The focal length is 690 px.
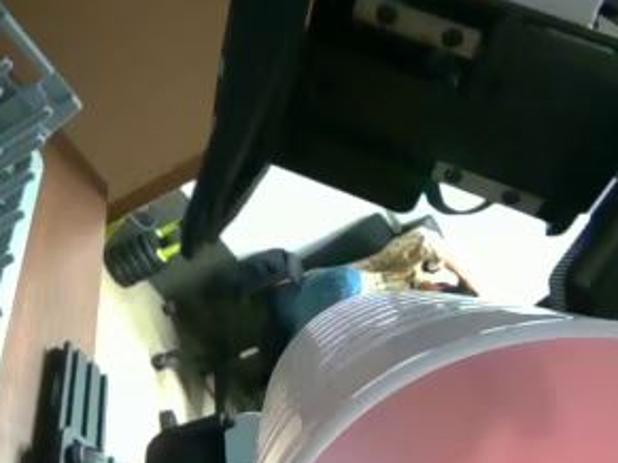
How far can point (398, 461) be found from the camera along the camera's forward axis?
13.7 centimetres

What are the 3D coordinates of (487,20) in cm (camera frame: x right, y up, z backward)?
(5.0, 6.0, -20.5)

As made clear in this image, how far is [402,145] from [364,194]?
0.068 feet

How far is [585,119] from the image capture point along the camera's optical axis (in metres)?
0.20

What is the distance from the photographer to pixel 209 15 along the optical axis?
0.81m

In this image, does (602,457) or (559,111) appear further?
(559,111)

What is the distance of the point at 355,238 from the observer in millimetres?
3020

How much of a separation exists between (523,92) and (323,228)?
9.306 feet

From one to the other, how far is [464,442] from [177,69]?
0.77 meters

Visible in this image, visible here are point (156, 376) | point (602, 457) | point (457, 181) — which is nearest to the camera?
point (602, 457)

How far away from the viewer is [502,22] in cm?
20.0

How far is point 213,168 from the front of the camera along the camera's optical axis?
167mm

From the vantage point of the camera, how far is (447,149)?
225 millimetres

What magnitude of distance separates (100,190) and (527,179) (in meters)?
0.74

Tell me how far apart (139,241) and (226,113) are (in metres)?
2.64

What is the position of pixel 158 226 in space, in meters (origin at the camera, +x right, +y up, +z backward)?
(-0.661, 0.022, -2.979)

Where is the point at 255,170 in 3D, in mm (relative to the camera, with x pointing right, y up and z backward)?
(-16, 18, -206)

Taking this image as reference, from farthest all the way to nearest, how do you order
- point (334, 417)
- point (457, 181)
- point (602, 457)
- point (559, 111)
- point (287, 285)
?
point (287, 285), point (457, 181), point (559, 111), point (602, 457), point (334, 417)

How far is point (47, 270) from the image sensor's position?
2.196 ft

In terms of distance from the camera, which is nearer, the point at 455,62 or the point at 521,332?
the point at 521,332

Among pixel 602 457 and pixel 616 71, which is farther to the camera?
pixel 616 71

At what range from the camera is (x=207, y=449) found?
43.2 centimetres

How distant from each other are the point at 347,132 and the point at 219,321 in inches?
111.51
